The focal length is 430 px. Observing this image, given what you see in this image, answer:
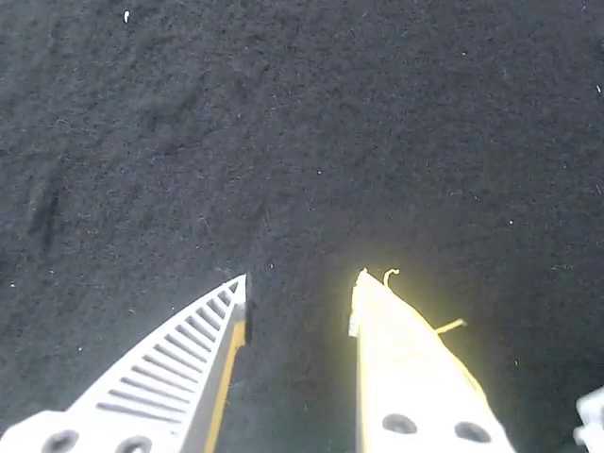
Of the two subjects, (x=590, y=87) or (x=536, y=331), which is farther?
(x=590, y=87)

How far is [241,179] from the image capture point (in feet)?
0.64

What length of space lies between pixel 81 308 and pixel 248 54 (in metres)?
0.14

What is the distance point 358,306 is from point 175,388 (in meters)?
0.05

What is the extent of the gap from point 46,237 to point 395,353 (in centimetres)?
15.6

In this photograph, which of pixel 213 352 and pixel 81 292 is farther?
pixel 81 292

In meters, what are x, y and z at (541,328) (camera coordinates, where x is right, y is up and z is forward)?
(0.105, -0.046, 0.181)

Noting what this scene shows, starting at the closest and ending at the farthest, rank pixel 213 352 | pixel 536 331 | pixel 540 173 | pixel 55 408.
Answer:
pixel 213 352
pixel 55 408
pixel 536 331
pixel 540 173

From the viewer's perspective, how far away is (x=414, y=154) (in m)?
0.20

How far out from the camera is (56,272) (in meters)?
0.18

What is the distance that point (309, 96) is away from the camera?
21.1 cm

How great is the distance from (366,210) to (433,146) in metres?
0.05

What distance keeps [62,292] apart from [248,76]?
0.13 metres

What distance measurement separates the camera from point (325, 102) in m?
0.21

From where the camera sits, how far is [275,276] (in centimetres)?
18.0

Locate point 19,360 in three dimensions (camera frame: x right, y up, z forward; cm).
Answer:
(-10.4, -5.3, 16.4)

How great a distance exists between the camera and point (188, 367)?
86mm

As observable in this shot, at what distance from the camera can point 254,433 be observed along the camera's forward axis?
0.16 metres

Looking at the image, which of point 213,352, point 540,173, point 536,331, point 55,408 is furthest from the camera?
point 540,173

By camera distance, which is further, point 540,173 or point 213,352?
point 540,173

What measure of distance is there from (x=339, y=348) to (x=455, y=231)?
0.243 feet

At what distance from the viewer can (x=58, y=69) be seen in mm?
209

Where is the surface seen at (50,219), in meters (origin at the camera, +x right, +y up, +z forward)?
(-0.102, 0.000, 0.183)
